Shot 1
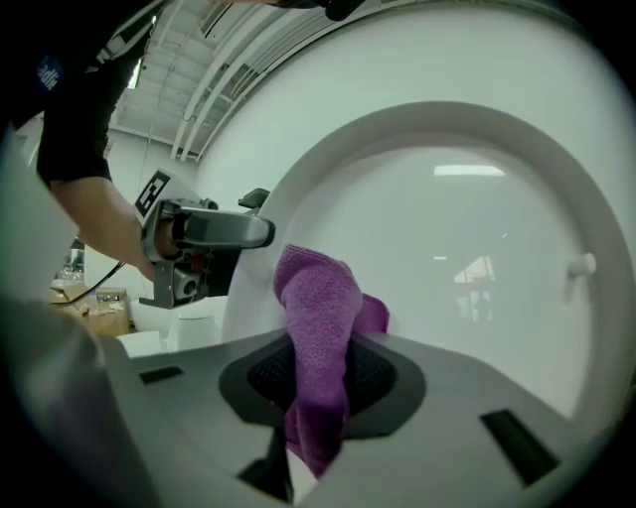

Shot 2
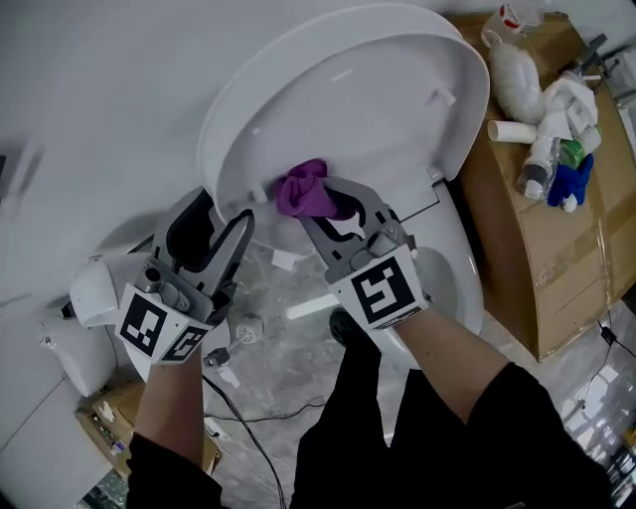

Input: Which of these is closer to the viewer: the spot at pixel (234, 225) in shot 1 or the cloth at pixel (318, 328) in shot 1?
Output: cloth at pixel (318, 328) in shot 1
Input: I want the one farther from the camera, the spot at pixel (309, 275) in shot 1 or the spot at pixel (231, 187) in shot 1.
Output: spot at pixel (231, 187) in shot 1
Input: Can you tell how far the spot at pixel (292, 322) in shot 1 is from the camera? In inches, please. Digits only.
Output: 3.4
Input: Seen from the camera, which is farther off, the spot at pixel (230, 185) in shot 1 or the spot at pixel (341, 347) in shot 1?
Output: spot at pixel (230, 185) in shot 1
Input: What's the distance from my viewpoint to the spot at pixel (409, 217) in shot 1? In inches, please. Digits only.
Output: 4.3
